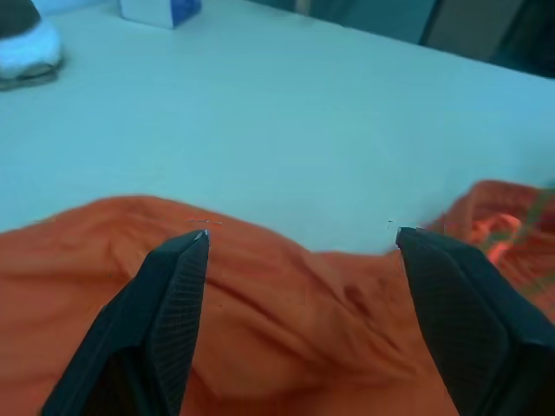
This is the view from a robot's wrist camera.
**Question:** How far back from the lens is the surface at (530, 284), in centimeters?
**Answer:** roughly 23.1 centimeters

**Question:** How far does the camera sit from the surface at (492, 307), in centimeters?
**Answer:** roughly 6.3 centimeters

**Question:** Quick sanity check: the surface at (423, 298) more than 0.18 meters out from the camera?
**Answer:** nope

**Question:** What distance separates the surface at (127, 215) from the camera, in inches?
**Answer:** roughly 9.4 inches

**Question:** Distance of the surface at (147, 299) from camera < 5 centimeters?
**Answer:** nope

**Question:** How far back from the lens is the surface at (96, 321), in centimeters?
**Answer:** roughly 6.5 centimeters

